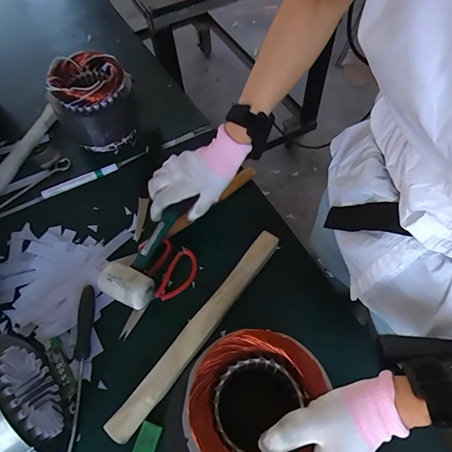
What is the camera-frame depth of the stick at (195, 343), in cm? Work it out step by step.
Opposite edges: (276, 237), (111, 439)
Actual span parallel to the image plane ~ 36.4 cm
Span in the image = sqrt((276 - 111)**2 + (439 - 237)**2) = 261 px
Focal length ~ 340 px
Distance from the camera = focal length * actual span / span in the image = 340 * 36.4 / 261 = 47.4 cm
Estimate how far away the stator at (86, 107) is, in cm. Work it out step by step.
Opposite edges: (93, 51), (93, 151)
Actual span parallel to the image plane ~ 19.0 cm
Span in the image = 151 - 51 = 100 px
Distance from the camera = focal length * actual span / span in the image = 340 * 19.0 / 100 = 64.6 cm
